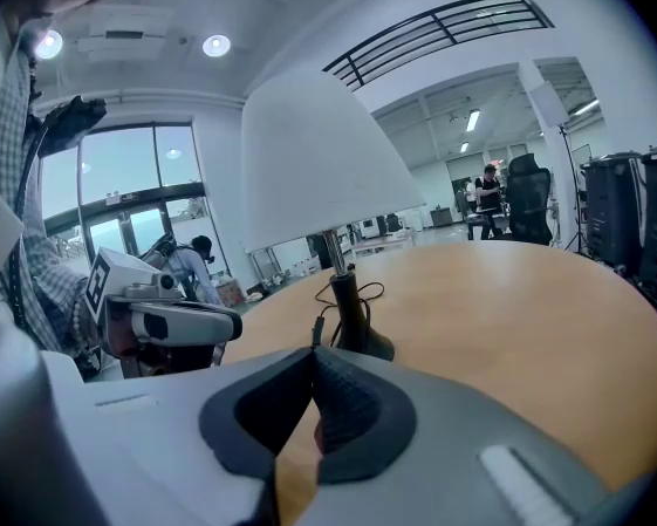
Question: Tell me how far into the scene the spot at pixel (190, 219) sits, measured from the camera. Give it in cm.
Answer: About 297.9 centimeters.

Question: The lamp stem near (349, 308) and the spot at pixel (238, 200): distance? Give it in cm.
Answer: Around 418.1 centimeters, point to point.

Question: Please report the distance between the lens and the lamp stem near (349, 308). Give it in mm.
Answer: Roughly 240 millimeters.

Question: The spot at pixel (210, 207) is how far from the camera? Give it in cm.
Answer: 320.3 centimeters, roughly.

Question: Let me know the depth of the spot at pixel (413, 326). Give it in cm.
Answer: Somewhere near 29.1 centimeters.

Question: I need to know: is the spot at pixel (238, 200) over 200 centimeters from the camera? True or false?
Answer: True.

